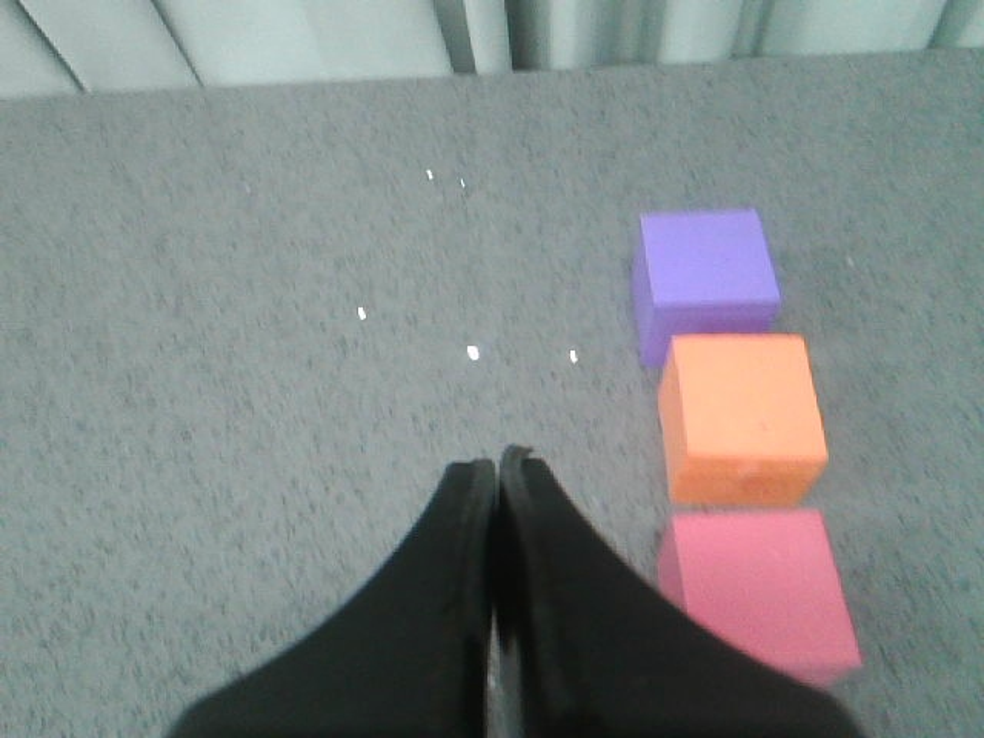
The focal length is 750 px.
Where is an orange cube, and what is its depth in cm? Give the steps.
Position in the image: (740, 414)
Endpoints: (742, 335), (742, 503)
Size in pixels = 503 − 335 = 168 px
Real size ≈ 7.9 cm
Depth = focal length × real size / size in pixels = 750 × 7.9 / 168 = 35.3 cm
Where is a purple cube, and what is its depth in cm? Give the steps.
Position in the image: (701, 269)
Endpoints: (634, 292), (774, 275)
Size in pixels = √((774 − 634)² + (292 − 275)²) = 141 px
Real size ≈ 7.3 cm
Depth = focal length × real size / size in pixels = 750 × 7.3 / 141 = 38.8 cm
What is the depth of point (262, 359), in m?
0.438
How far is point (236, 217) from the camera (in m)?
0.503
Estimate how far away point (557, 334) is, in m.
0.434
